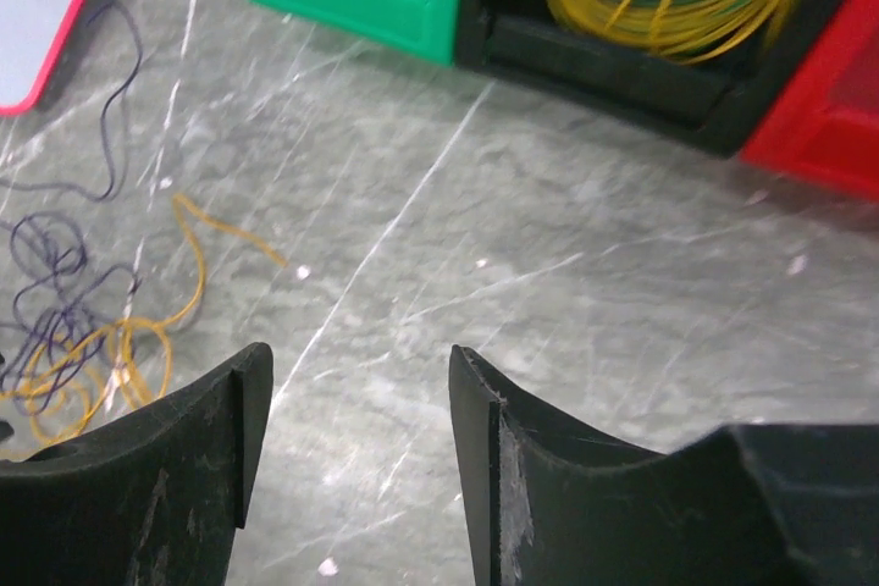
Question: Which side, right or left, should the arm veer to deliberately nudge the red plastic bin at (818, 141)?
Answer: right

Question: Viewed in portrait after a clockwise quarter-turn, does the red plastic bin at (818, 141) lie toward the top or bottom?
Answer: bottom

